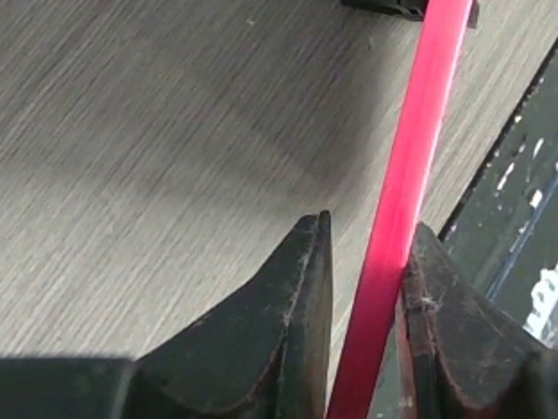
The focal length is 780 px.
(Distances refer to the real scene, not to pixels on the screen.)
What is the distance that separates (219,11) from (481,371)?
281mm

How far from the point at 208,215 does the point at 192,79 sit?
0.202 ft

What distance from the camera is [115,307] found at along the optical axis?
0.338m

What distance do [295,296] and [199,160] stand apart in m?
0.246

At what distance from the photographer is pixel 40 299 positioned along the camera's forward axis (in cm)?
31.9

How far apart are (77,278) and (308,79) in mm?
137

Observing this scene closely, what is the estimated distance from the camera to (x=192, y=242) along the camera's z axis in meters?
0.353

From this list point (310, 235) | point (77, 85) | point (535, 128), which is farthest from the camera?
point (535, 128)

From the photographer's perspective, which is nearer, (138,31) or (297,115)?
(138,31)

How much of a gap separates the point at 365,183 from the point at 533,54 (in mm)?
152

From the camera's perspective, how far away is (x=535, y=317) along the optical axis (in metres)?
0.510

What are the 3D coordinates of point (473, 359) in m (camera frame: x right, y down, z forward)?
(0.020, 0.016, 0.081)

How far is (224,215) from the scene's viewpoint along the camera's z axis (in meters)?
0.359

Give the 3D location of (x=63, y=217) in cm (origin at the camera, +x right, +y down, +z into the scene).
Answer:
(-8.3, 0.2, 31.6)

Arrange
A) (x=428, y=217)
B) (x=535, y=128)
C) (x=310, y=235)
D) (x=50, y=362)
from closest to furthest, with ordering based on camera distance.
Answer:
(x=50, y=362) → (x=310, y=235) → (x=428, y=217) → (x=535, y=128)

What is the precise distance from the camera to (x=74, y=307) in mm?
327

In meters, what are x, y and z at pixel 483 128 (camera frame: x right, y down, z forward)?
(0.122, -0.048, 0.447)

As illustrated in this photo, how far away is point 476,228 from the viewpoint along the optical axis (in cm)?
46.2

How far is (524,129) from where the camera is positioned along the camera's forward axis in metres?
0.470

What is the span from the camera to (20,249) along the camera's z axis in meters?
0.310

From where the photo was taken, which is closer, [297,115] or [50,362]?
[50,362]

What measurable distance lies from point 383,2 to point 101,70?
0.142 meters
